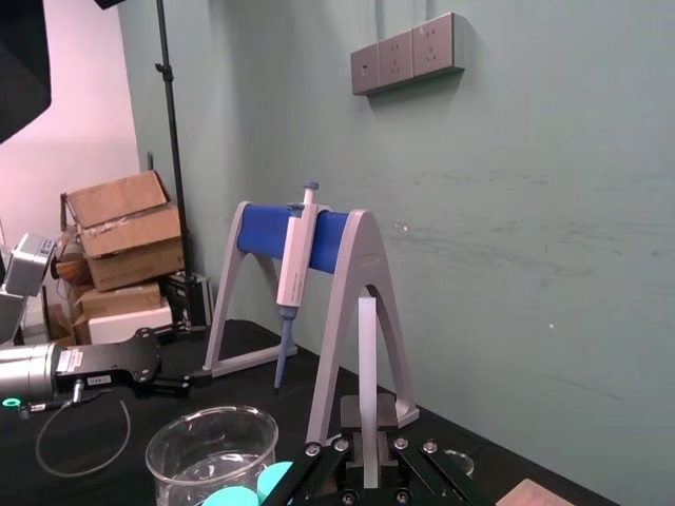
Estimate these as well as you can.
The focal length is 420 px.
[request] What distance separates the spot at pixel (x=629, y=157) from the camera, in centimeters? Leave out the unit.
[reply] 55.4
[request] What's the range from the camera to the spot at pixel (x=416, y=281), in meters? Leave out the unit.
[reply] 0.882
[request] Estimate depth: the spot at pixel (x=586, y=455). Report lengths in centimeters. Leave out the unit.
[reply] 65.8
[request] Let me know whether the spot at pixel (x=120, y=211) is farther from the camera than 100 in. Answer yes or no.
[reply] no
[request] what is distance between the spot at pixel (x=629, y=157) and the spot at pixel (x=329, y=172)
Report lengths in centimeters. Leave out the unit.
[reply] 65.0
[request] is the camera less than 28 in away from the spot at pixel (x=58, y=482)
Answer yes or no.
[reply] yes
